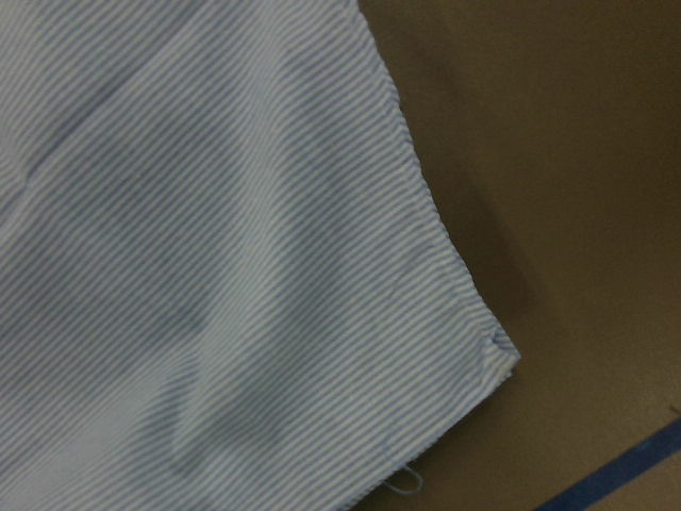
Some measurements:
Is the camera more than 70 millimeters away from the spot at pixel (4, 284)?

yes

Estimate the true distance between the spot at pixel (136, 129) and the spot at pixel (288, 62). In mm, please. Number only.

56

how far away is the spot at pixel (659, 252) from the camera in this shot
In mm, please. Number only.

167

How much distance lies between the spot at pixel (653, 435) and the spot at pixel (659, 252), point to point? In mm, please. Number only.

64

